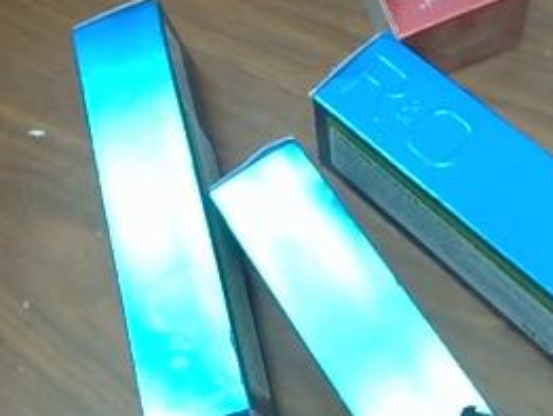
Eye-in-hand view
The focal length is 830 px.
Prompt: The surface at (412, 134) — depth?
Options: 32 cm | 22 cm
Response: 32 cm

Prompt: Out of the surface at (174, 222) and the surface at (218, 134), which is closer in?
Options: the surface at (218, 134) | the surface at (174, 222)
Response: the surface at (174, 222)

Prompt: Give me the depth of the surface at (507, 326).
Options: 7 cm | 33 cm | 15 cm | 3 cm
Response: 33 cm

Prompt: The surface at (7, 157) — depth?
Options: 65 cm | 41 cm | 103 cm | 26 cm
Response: 41 cm

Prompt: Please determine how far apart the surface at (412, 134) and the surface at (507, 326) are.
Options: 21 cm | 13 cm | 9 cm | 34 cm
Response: 9 cm

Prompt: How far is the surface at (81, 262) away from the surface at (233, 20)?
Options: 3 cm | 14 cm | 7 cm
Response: 14 cm

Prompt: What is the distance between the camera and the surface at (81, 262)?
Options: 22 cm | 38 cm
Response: 38 cm

